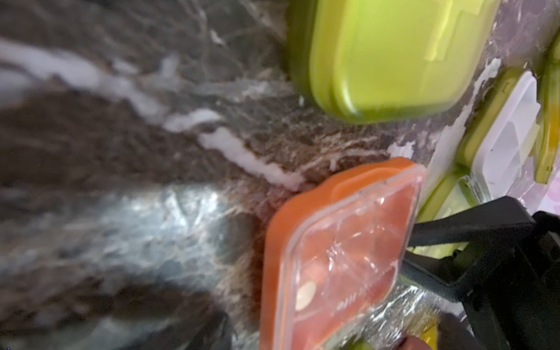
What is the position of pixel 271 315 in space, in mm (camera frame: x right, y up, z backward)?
(-2, -37, -95)

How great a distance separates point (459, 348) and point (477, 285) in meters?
0.110

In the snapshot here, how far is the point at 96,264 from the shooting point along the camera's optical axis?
0.075 metres

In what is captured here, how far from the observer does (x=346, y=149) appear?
0.107m

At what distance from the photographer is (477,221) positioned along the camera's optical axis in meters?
0.140

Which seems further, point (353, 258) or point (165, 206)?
point (353, 258)

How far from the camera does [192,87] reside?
0.068 m

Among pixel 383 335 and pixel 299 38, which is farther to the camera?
pixel 383 335

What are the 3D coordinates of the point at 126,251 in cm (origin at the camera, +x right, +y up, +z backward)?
(-3.3, -1.5, -7.7)

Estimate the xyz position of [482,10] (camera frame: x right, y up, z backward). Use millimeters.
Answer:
(60, 46, -81)

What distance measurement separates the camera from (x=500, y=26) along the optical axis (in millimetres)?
139

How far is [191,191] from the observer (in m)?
0.079

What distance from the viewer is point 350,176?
9.8 cm

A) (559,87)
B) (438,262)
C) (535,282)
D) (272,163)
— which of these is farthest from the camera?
(559,87)

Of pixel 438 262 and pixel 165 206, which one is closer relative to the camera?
pixel 165 206

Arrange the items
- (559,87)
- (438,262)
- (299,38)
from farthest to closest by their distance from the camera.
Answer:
1. (559,87)
2. (438,262)
3. (299,38)

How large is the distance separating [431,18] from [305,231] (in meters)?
0.060

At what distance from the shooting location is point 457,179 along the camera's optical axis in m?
0.175

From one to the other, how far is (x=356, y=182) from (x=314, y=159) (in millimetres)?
15

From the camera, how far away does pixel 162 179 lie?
74mm

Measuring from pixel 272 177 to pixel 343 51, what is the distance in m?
0.042

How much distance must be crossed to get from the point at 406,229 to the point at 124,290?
0.097 meters

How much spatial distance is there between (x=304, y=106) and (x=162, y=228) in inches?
1.78
